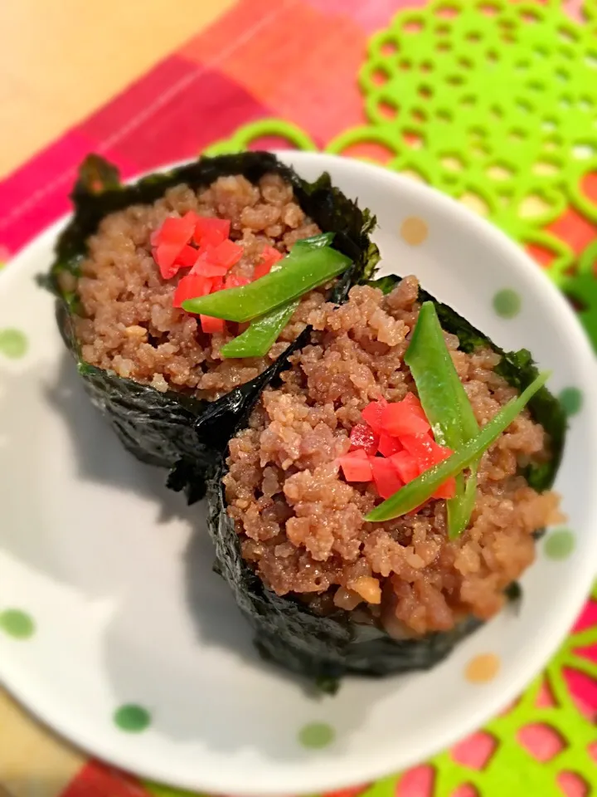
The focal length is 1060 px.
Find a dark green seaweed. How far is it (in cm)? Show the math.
Location: (338, 632)
Opposite edges: (275, 662), (534, 366)
Size in the image = √((534 − 275)² + (662 − 366)²) = 393 px
True size ≈ 6.5 cm
Depth = focal length × true size / size in the image = 1060 × 6.5 / 393 = 17.5 cm
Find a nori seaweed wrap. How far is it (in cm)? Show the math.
Location: (278, 506)
Opposite edges: (291, 668), (463, 320)
Size in the image = √((463 − 291)² + (668 − 320)²) = 388 px
True size ≈ 6.2 cm
Depth = focal length × true size / size in the image = 1060 × 6.2 / 388 = 16.9 cm
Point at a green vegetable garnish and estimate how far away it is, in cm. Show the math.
Location: (444, 406)
Opposite edges: (423, 303), (468, 524)
Size in the image = √((468 − 423)² + (524 − 303)²) = 226 px
True size ≈ 3.5 cm
Depth = focal length × true size / size in the image = 1060 × 3.5 / 226 = 16.4 cm
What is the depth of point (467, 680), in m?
0.179
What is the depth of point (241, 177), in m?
0.192
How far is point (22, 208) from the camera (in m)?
0.231
